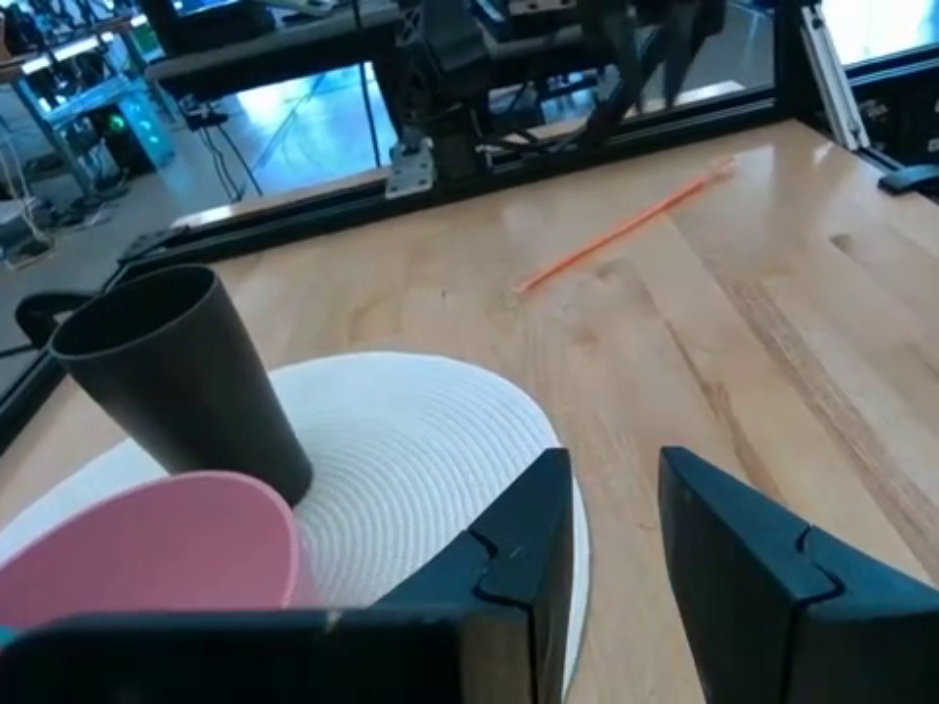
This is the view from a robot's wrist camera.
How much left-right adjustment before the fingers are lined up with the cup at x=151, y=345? Just about 0.186 metres to the left.
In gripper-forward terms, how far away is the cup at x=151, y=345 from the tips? About 0.165 metres, forward only.
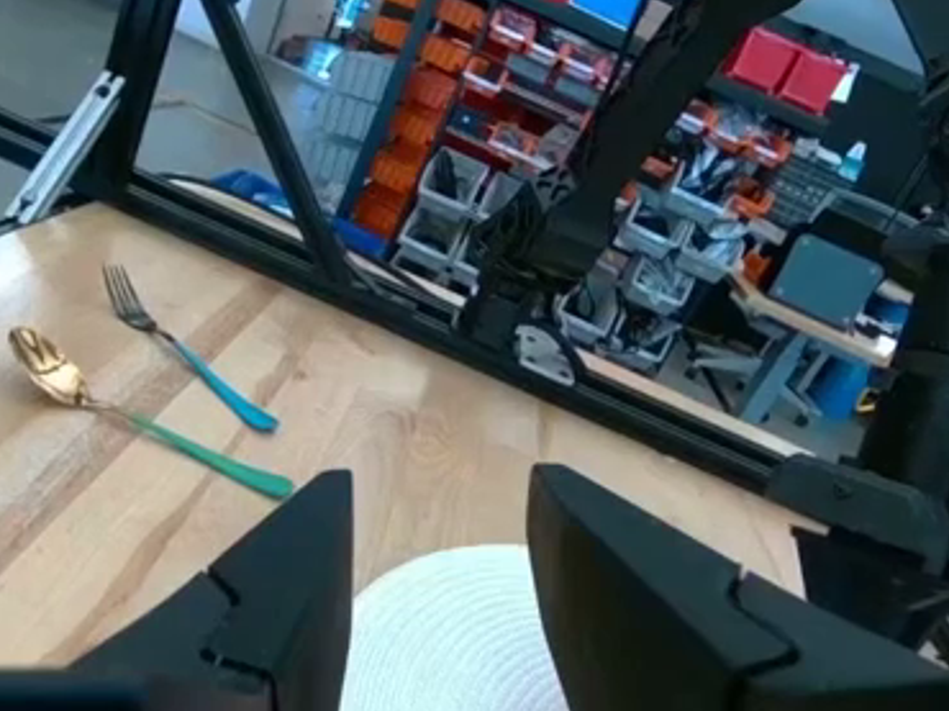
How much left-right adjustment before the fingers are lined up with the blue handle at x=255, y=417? Just about 0.074 metres to the left.
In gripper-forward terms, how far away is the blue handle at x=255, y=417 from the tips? About 0.362 metres, forward only.
